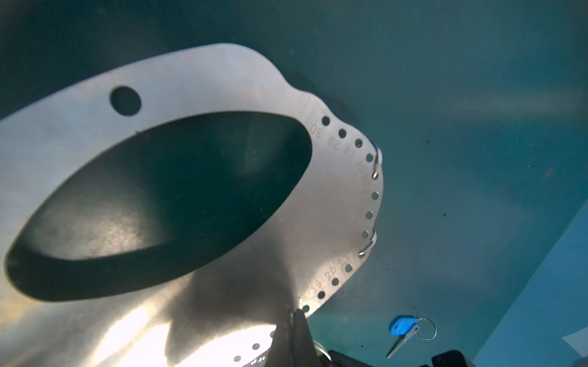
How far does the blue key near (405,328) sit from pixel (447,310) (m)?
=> 0.098 meters
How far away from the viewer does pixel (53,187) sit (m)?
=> 0.068 meters
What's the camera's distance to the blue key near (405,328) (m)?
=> 0.238 meters
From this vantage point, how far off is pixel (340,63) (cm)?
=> 9.7 centimeters
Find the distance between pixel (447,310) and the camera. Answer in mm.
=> 285 millimeters
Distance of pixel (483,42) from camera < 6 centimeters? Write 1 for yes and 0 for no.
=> 0
